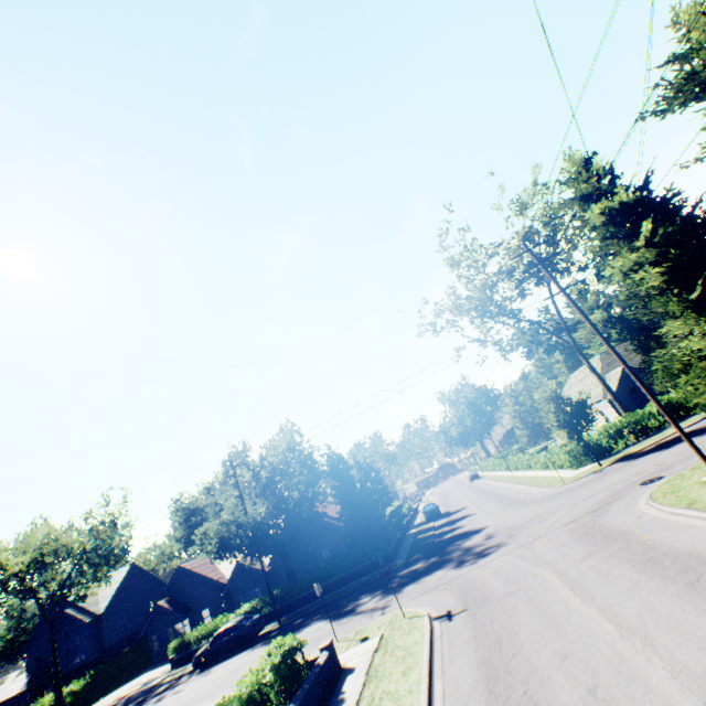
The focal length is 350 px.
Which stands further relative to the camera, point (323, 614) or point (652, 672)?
point (323, 614)

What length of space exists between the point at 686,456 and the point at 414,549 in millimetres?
18201

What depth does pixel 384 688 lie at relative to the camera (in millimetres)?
9375

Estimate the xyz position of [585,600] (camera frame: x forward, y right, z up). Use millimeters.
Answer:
(8977, 5905, -6298)

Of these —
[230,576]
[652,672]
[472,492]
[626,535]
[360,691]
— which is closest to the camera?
[652,672]

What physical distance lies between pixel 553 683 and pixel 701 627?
9.27 ft

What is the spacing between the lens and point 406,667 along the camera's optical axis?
988 centimetres

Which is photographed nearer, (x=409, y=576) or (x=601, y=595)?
(x=601, y=595)

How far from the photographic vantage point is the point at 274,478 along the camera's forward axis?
29.0 m

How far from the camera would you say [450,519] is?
3403 centimetres

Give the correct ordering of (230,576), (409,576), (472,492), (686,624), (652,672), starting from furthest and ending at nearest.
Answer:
(472,492) > (230,576) > (409,576) > (686,624) > (652,672)

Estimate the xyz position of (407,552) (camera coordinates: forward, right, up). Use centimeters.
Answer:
(2742, 424, -1547)

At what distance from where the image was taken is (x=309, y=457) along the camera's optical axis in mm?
34938

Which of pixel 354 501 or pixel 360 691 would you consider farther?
pixel 354 501

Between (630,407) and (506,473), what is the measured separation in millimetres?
18979

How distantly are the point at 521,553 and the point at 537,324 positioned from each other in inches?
948

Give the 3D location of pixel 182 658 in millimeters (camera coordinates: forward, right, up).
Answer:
(27734, -13391, -23964)

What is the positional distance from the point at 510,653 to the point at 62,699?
42.5m

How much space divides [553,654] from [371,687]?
5.20 m

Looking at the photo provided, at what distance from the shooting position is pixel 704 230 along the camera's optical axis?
471 inches

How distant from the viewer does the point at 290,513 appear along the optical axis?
29.4 m

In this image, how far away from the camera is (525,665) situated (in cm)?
766

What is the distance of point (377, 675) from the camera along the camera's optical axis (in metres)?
10.3
